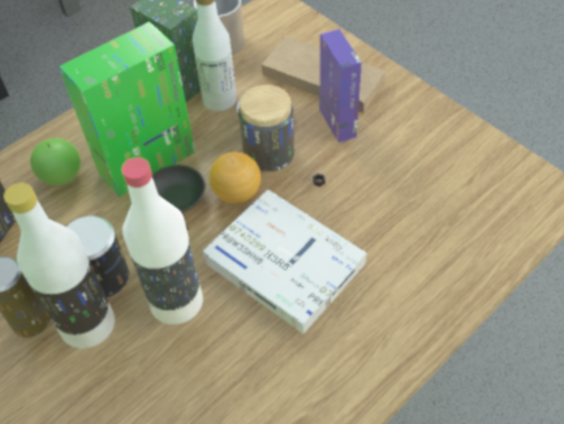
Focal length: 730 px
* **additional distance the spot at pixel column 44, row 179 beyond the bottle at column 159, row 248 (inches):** 11
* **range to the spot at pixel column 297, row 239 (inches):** 43
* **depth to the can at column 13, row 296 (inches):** 38
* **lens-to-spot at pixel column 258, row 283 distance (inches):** 41
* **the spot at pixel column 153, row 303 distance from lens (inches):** 40
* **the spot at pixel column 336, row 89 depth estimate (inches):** 46
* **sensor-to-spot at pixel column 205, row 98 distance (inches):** 51
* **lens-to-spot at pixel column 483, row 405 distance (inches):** 75
